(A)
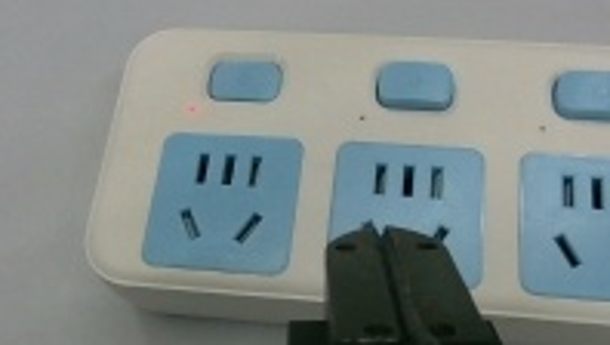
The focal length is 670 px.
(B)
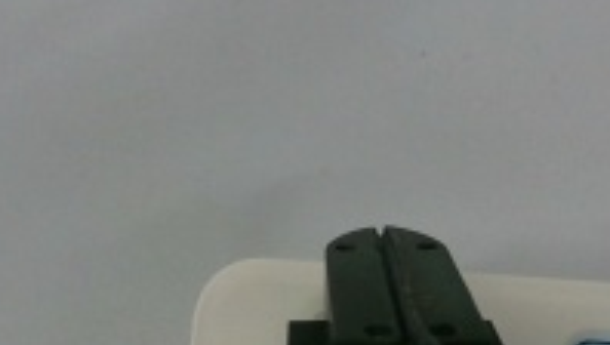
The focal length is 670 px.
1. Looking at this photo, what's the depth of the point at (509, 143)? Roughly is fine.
0.15 m
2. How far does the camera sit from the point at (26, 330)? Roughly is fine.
0.16 m
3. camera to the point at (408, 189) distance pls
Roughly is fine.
0.15 m
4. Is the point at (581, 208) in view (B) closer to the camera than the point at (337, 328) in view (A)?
Nope
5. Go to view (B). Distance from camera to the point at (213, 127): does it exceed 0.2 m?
Nope
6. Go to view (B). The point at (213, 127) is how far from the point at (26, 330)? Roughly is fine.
0.07 m
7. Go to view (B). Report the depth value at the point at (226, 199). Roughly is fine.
0.16 m
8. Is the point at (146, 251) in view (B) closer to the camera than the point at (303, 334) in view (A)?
Nope
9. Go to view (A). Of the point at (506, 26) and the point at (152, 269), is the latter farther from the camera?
Nope
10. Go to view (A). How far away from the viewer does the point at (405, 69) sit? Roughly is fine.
0.16 m
